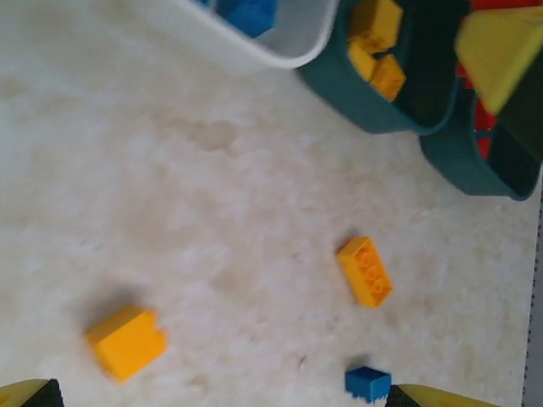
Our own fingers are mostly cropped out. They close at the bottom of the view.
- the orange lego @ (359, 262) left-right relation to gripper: right
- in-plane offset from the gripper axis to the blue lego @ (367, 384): 13.4cm to the right, then 22.4cm down
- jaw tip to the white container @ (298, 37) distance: 31.2cm
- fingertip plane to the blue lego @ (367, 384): 24.0cm
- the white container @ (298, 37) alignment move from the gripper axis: 5.6cm to the right, then 6.8cm up
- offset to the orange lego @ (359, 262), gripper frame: 12.6cm to the right, then 12.2cm down, then 28.9cm forward
